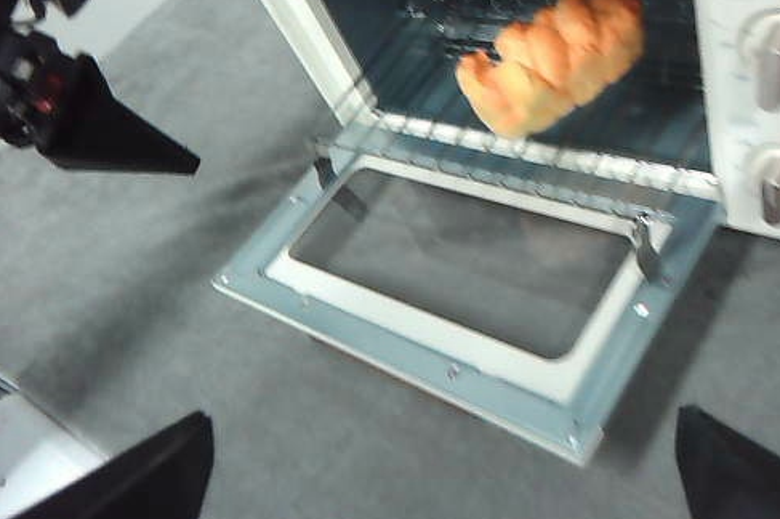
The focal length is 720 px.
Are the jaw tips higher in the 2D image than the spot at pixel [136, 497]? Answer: yes
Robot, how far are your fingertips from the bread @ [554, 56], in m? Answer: 0.305
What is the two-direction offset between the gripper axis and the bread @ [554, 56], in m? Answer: right 0.059; up 0.033
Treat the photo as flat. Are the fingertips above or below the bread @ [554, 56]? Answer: below
